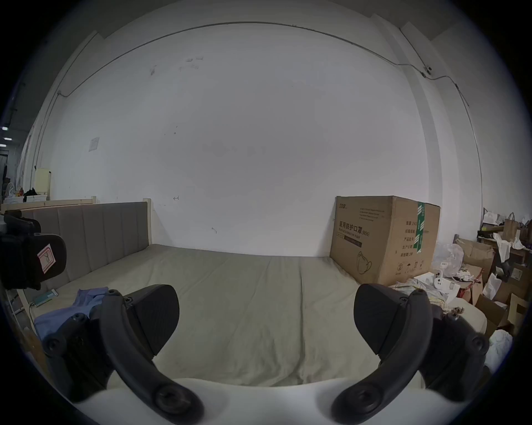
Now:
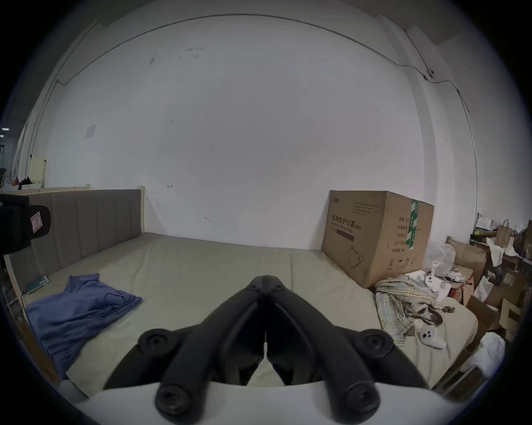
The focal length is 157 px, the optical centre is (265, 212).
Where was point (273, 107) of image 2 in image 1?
[276, 115]
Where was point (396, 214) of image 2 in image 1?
[403, 218]
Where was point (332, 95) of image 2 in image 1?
[333, 100]
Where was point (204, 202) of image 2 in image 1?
[210, 213]
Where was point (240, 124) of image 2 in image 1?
[243, 134]
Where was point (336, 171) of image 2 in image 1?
[341, 176]
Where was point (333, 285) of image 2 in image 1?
[343, 293]
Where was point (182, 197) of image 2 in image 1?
[188, 209]
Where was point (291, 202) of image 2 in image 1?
[298, 211]
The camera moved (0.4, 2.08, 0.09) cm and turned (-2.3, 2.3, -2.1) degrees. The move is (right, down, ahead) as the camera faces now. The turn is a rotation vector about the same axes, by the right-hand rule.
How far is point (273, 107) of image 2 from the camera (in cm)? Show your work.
In image 1: (276, 115)
Lens distortion: too large to triangulate
Depth ≈ 105.8 cm
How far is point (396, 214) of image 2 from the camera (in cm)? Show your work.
In image 1: (403, 218)
Lens distortion: too large to triangulate
Depth ≈ 60.1 cm
